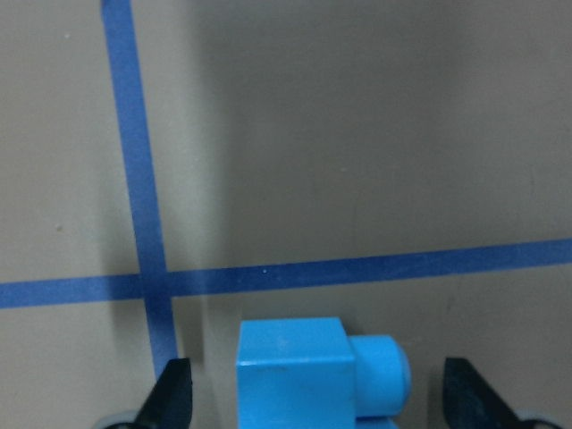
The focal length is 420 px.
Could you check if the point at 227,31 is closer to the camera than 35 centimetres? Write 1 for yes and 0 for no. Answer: 1
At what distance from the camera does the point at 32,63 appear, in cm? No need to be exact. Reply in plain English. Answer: From the lens, the point at 32,63 is about 15 centimetres away.
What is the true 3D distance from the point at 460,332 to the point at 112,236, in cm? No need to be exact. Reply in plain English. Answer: Measured point to point, the point at 460,332 and the point at 112,236 are 15 centimetres apart.
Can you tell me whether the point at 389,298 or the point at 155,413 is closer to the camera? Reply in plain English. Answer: Comparing the point at 389,298 with the point at 155,413, the nearer to the camera is the point at 155,413.
